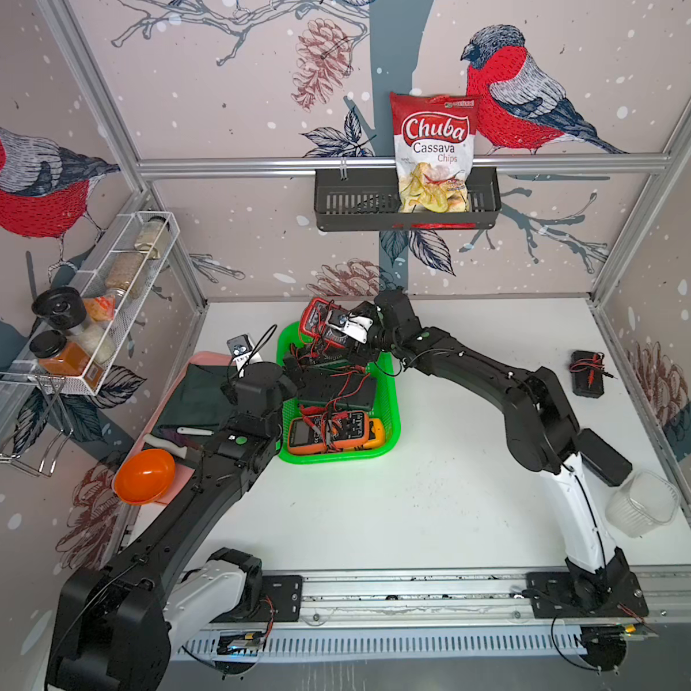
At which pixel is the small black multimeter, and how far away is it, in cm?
(587, 367), 101.8 cm
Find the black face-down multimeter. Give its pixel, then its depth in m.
(342, 386), 0.918 m
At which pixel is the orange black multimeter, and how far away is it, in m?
(333, 431), 0.865 m
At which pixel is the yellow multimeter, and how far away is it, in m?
(376, 440), 0.893 m
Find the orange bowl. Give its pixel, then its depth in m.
(142, 477), 0.858 m
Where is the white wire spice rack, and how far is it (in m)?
(136, 244), 0.852 m
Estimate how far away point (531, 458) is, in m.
0.59
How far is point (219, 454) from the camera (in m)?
0.57
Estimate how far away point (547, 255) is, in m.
1.20
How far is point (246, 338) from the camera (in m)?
0.71
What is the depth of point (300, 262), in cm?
119.9
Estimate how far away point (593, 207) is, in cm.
108.1
